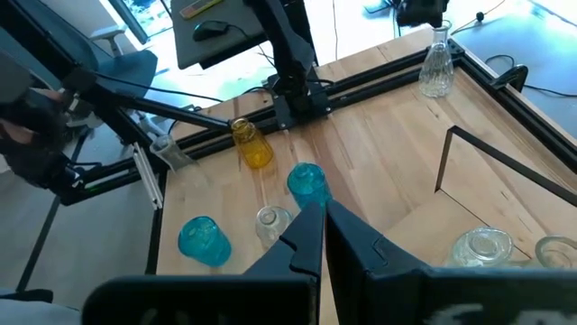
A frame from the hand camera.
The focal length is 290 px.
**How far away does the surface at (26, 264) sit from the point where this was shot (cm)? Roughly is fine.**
185 cm

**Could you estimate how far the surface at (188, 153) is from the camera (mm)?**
710 mm

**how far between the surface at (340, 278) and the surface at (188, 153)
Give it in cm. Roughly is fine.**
69 cm

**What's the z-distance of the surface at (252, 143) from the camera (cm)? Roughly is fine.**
59 cm

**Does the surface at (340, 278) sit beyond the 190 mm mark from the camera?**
no

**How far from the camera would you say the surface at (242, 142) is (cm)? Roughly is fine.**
59 cm

